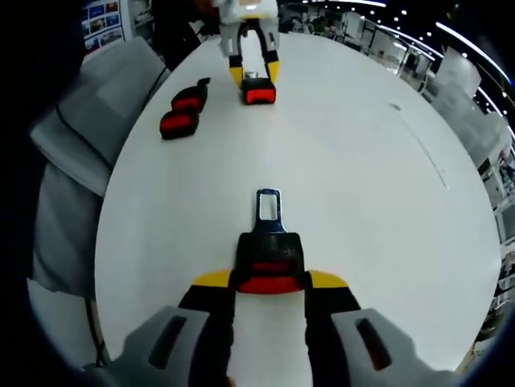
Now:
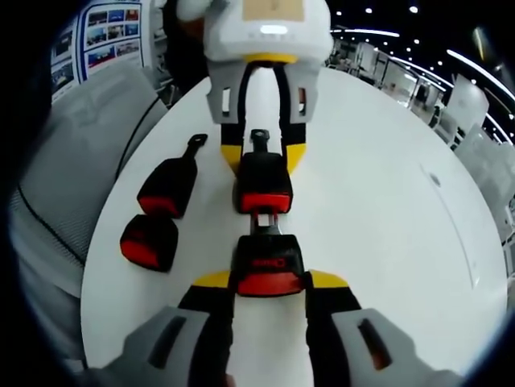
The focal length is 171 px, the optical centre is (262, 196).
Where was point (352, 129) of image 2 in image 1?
[320, 71]
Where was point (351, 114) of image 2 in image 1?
[321, 63]
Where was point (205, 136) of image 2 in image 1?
[209, 78]
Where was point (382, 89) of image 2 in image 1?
[369, 55]
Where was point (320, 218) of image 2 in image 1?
[290, 106]
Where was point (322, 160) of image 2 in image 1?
[292, 84]
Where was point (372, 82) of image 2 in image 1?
[358, 48]
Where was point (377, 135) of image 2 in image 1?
[342, 76]
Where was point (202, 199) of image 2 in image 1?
[213, 104]
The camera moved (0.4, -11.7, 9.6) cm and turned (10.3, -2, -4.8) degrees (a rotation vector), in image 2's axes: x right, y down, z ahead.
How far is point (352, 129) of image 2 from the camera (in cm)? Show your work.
In image 1: (320, 71)
Lens distortion: too large to triangulate
Depth by eye ≈ 30.4 cm
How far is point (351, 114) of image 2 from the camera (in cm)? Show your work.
In image 1: (321, 63)
Lens distortion: too large to triangulate
Depth by eye ≈ 36.6 cm
